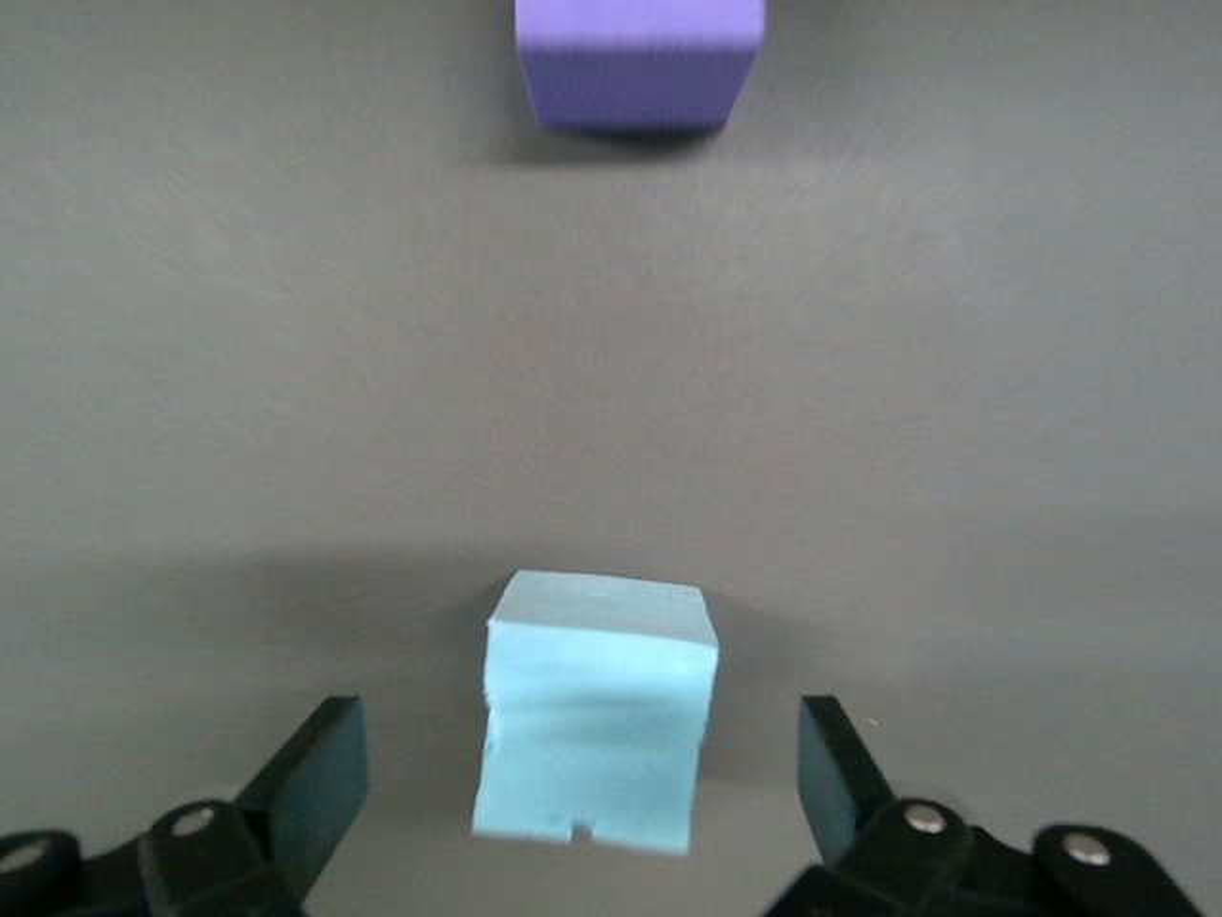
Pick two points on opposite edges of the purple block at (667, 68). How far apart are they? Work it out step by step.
Real size ≈ 6.3 cm
Endpoints: (522, 68), (751, 68)
Size in pixels = 751 − 522 = 229 px
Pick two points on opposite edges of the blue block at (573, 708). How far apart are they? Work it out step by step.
Real size ≈ 5.6 cm
Endpoints: (485, 699), (707, 722)
Size in pixels = √((707 − 485)² + (722 − 699)²) = 223 px
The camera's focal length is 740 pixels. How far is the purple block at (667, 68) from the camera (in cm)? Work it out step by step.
Distance = focal length × real size ÷ size in pixels = 740 × 6.3 ÷ 229 = 20.4 cm
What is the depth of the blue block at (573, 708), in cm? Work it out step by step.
Distance = focal length × real size ÷ size in pixels = 740 × 5.6 ÷ 223 = 18.6 cm
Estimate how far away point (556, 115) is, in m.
0.232
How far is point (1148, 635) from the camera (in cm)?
25.9
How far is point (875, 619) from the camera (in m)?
0.257
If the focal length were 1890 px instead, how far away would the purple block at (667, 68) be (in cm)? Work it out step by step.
Distance = focal length × real size ÷ size in pixels = 1890 × 6.3 ÷ 229 = 52.0 cm
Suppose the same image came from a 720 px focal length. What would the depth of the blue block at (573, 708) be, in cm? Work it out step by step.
Distance = focal length × real size ÷ size in pixels = 720 × 5.6 ÷ 223 = 18.1 cm
